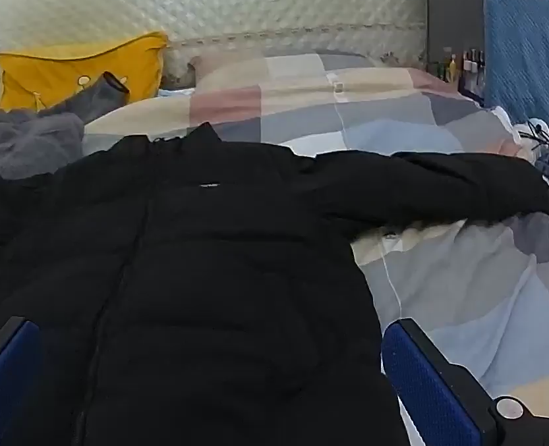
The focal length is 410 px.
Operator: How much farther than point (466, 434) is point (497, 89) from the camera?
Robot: Approx. 0.995 metres
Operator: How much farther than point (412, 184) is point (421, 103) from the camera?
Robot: Approx. 0.388 metres
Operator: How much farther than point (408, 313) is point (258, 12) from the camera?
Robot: Approx. 0.813 metres
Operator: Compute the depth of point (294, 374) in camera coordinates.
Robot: Approx. 0.340 metres
